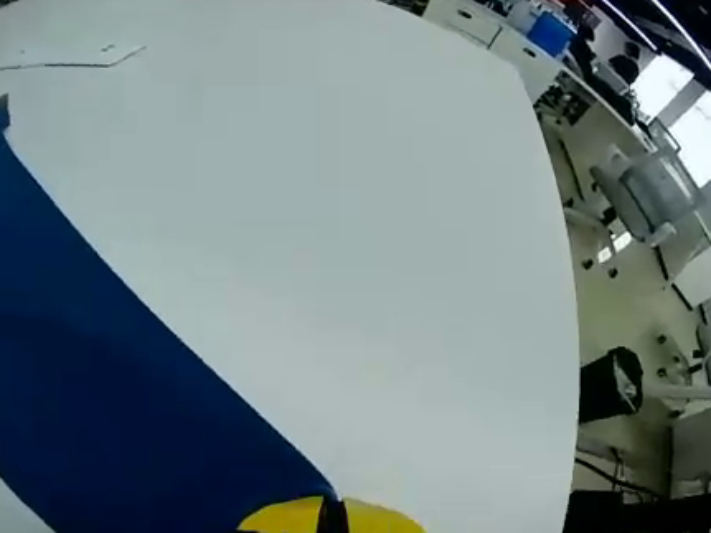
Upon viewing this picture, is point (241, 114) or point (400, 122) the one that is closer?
point (241, 114)

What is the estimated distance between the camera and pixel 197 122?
205mm

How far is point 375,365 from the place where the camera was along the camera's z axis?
15.0 cm

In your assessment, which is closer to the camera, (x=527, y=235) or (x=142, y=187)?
(x=142, y=187)

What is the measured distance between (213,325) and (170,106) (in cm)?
17.9

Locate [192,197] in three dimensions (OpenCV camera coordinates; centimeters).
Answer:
(-8.5, -4.0, 17.0)

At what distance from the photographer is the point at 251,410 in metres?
0.122

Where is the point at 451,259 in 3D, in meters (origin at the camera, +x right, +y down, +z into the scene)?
(0.057, -0.005, 0.203)

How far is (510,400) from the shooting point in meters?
0.165

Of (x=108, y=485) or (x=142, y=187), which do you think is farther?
(x=142, y=187)

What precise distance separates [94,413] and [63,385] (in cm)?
2.0

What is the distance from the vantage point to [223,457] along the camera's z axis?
0.347ft

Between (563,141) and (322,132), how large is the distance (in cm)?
323.2

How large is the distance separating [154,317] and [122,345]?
1.8cm

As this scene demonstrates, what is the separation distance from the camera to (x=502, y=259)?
0.222 metres

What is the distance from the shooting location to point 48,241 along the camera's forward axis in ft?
0.413

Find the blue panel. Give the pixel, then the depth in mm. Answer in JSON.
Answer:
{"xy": [78, 375], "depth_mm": 101}

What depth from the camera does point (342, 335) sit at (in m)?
0.153

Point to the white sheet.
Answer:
(71,58)
